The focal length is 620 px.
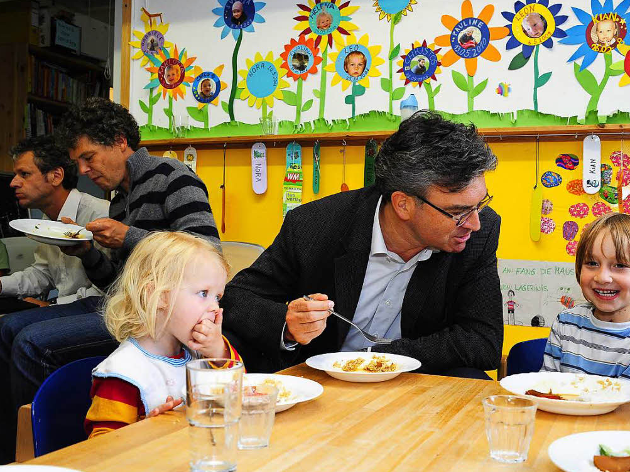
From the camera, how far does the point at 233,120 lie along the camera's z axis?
3568mm

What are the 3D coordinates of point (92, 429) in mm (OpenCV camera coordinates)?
(-461, 399, 1283)

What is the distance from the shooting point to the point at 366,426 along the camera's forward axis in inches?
42.4

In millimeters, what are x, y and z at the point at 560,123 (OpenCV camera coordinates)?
(1125, -513, 2837)

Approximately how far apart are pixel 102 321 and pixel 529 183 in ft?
6.43

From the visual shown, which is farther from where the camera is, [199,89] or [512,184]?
[199,89]

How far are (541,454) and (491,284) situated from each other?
92cm

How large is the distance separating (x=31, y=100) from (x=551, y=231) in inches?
179

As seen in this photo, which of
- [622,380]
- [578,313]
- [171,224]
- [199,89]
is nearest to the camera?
[622,380]

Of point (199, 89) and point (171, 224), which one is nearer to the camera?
point (171, 224)

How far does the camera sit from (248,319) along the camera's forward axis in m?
1.81

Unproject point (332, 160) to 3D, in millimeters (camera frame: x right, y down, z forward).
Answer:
(94, -400, 3304)

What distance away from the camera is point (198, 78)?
368 centimetres

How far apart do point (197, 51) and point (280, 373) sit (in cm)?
272

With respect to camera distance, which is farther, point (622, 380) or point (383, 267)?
point (383, 267)

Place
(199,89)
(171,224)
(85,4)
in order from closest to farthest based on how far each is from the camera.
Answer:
(171,224), (199,89), (85,4)

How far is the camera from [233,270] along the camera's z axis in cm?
266

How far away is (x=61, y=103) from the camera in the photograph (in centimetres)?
568

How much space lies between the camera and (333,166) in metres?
3.30

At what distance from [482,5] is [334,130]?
0.94 meters

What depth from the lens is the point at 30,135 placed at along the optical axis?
5.34 metres

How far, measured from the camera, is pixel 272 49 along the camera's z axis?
11.4ft

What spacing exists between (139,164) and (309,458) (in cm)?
196
